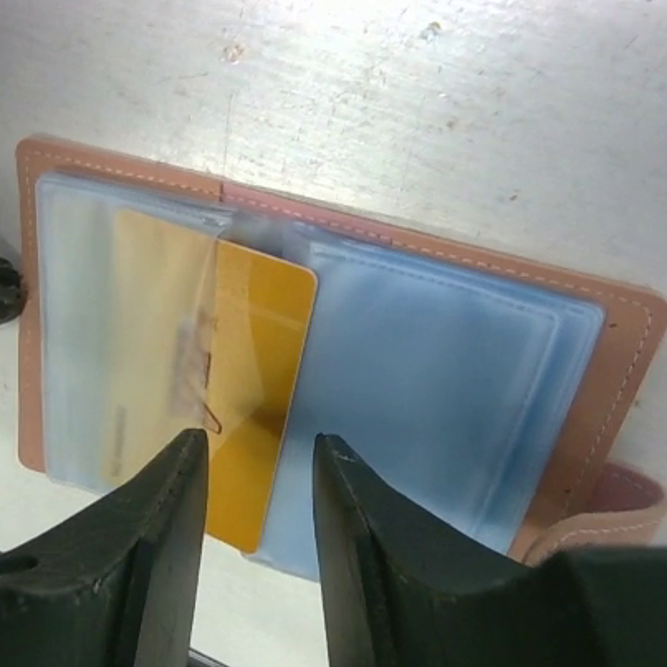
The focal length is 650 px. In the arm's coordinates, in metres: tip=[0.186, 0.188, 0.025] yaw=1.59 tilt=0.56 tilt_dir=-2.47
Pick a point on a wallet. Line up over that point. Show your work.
Wallet: at (265, 320)
Spot straight below the gripper: (286, 407)
Offset right in the picture: about -0.006 m
Offset up in the picture: about 0.023 m
Picture right, in the arm's axes = (cos(yaw), sin(yaw)) = (cos(1.59), sin(1.59)) = (-0.019, 1.000)
Picture up, in the arm's axes = (-sin(yaw), cos(yaw)) = (-1.000, -0.019)
Move = offset right * picture right + offset up * picture up = -0.006 * (-0.019, 1.000) + 0.023 * (-1.000, -0.019) = (-0.023, -0.006) m
Target = tip + move = (0.186, 0.188) + (-0.023, -0.006) = (0.163, 0.182) m
Distance to move = sqrt((-0.023)^2 + (-0.006)^2) = 0.024 m
Lined up before the move (within 0.02 m)? 0.024 >= 0.02, so no
